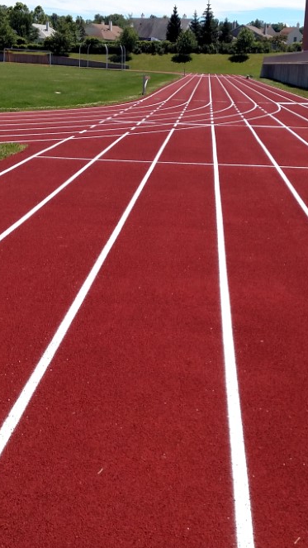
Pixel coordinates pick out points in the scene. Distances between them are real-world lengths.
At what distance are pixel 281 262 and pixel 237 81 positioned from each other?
187ft

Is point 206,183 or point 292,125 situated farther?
point 292,125

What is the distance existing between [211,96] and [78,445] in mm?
36411

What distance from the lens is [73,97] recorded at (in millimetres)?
30787

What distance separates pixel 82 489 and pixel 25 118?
19600 mm

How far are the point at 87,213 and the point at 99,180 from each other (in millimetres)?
2504

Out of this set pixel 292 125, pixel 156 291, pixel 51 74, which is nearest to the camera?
pixel 156 291

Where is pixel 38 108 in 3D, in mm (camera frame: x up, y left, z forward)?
(6878, 4785, 25121)

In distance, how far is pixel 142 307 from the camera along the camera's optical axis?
639 cm

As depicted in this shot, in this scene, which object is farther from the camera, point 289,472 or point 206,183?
point 206,183

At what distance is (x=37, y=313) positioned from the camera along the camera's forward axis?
20.4 feet

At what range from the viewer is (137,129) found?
19.7m

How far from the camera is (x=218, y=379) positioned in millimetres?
5145

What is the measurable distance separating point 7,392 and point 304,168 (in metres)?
10.7

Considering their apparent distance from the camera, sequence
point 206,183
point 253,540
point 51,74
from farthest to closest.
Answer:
point 51,74
point 206,183
point 253,540

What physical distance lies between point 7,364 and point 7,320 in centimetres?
86

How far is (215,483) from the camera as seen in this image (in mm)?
3985

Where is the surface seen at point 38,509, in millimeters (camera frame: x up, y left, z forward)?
(-1401, 687, 3768)

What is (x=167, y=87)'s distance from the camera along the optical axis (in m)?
47.3

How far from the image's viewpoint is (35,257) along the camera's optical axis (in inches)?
307

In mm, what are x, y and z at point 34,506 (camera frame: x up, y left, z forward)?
(-1390, 716, 3790)

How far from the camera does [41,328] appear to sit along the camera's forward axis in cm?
595

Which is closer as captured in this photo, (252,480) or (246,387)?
(252,480)
